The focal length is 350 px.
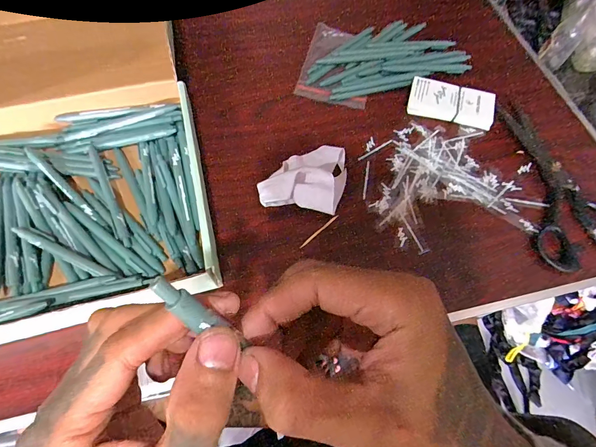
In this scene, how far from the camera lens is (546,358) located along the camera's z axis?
0.92 meters

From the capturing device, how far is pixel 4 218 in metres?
0.36

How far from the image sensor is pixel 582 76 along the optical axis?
1.11 m

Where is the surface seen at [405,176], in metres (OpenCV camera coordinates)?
(0.131, -0.058, 0.426)

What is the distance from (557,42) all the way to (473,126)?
3.056ft

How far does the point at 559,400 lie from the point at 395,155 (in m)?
0.92

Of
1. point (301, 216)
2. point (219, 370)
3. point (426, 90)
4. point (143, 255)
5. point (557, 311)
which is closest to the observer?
point (219, 370)

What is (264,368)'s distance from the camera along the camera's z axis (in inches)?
5.45

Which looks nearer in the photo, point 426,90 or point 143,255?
point 143,255

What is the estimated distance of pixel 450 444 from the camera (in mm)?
134

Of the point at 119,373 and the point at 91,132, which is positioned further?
the point at 91,132

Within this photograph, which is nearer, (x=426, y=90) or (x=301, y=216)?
(x=301, y=216)

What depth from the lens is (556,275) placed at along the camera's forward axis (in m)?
0.37

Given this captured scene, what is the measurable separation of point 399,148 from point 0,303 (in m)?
0.46

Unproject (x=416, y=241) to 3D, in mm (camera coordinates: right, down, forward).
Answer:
(132, 21, 389)

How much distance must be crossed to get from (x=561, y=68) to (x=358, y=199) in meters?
1.09

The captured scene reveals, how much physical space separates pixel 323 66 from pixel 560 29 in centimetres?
102.9

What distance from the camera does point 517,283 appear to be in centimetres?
36.8

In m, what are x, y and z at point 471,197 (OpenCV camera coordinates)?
(0.206, -0.031, 0.414)

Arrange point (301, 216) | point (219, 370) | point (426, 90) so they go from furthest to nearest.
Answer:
point (426, 90) > point (301, 216) > point (219, 370)

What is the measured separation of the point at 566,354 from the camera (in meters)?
0.90

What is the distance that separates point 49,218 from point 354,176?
34.0cm

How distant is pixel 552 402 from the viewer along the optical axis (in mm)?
910
